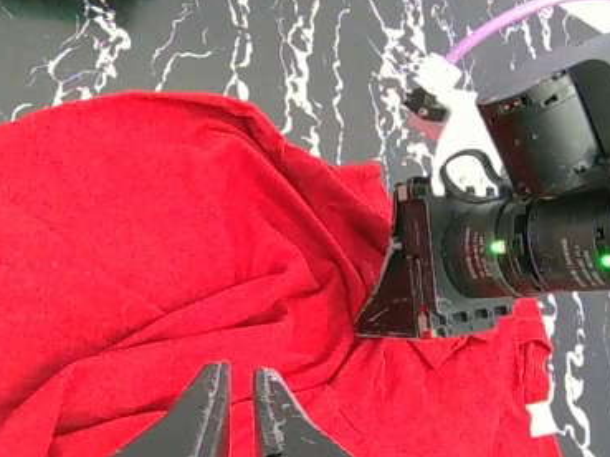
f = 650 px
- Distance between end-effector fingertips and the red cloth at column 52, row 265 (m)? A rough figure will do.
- 0.27 m
